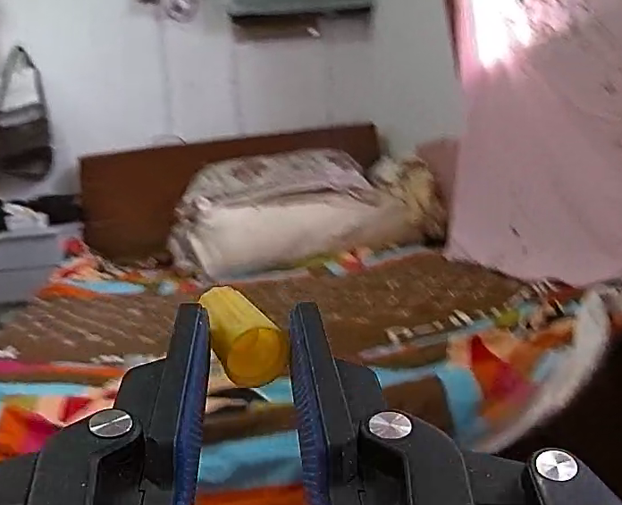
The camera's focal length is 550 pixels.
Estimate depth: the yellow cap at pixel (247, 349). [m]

~0.12 meters

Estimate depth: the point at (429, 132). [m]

~2.17 meters

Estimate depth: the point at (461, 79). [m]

~1.71 meters

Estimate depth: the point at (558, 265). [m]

~1.27 meters

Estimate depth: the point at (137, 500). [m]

~0.07 meters

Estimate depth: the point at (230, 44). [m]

~2.52 meters

